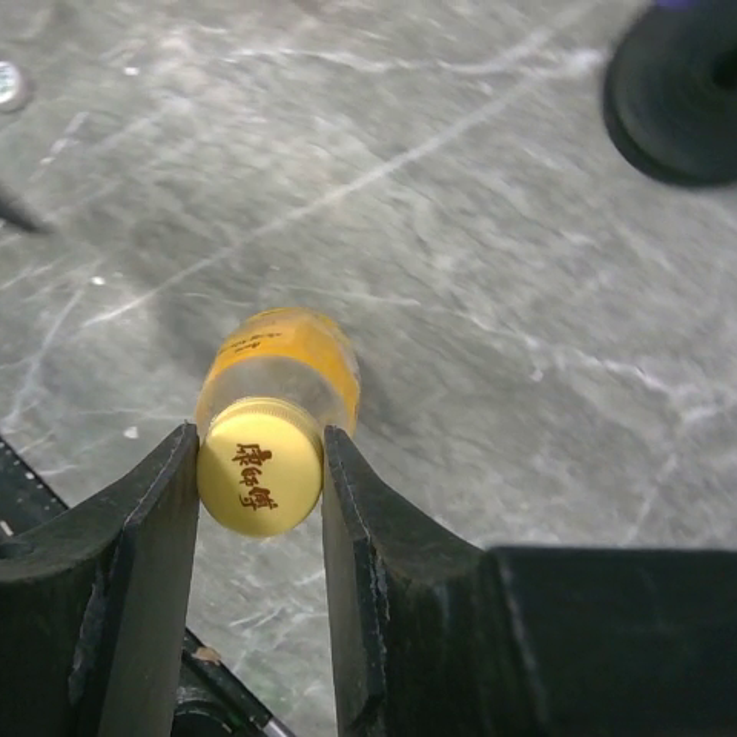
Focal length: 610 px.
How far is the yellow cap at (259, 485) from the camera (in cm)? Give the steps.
Actual size ≈ 3.3 cm
Edges: (259, 398), (259, 536)
Size in pixels = 536 - 398 = 138 px
Distance = focal length * actual size / size in pixels = 610 * 3.3 / 138 = 14.6 cm
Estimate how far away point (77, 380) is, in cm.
42.0
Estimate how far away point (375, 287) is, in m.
0.38
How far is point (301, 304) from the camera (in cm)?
38.7
